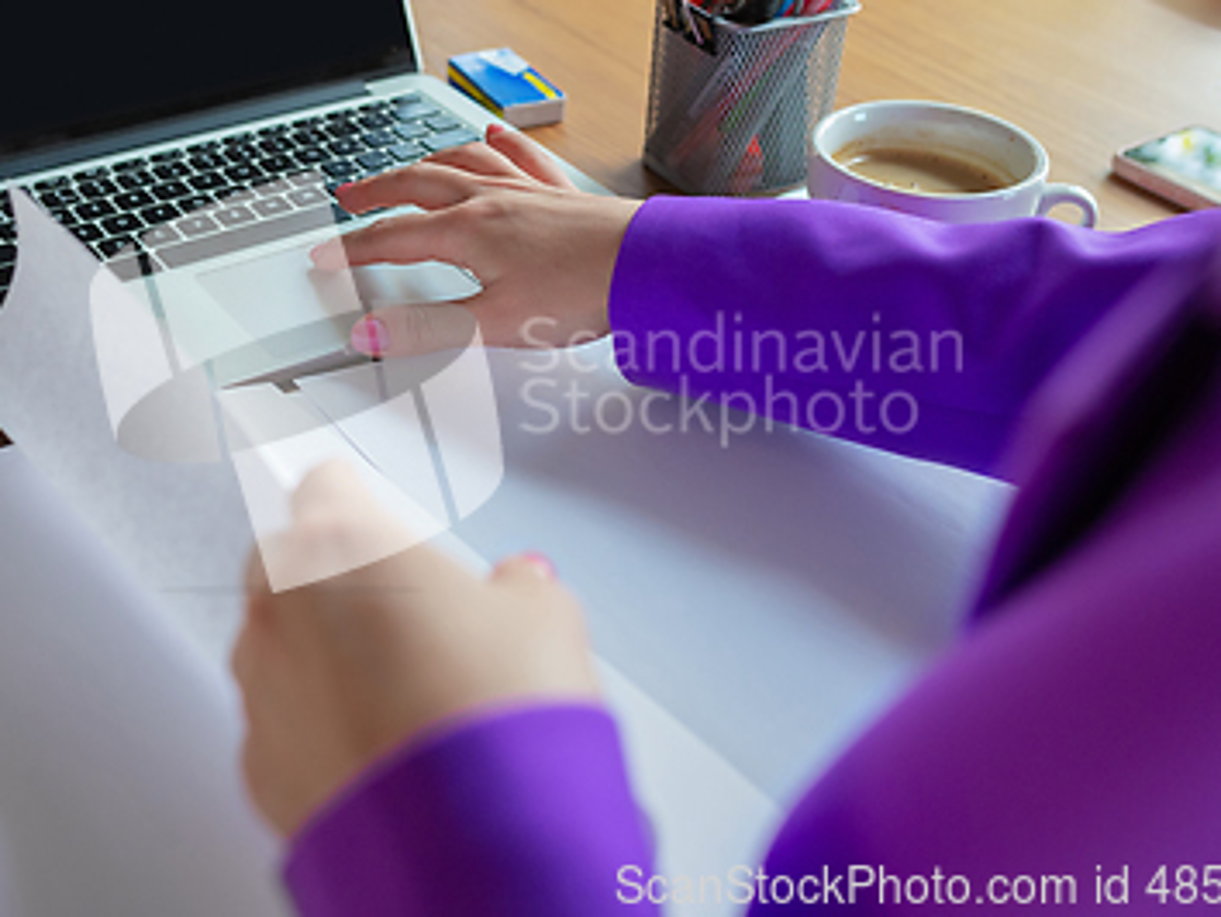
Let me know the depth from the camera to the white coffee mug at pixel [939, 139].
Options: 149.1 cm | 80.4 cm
80.4 cm
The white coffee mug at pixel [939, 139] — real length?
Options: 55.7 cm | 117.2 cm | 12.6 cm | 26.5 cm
12.6 cm
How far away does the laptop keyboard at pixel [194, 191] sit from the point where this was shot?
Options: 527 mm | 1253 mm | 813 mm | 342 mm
813 mm
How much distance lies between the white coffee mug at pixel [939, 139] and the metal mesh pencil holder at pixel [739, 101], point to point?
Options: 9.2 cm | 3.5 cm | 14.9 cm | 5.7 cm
9.2 cm
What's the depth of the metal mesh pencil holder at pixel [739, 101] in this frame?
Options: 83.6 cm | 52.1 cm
83.6 cm
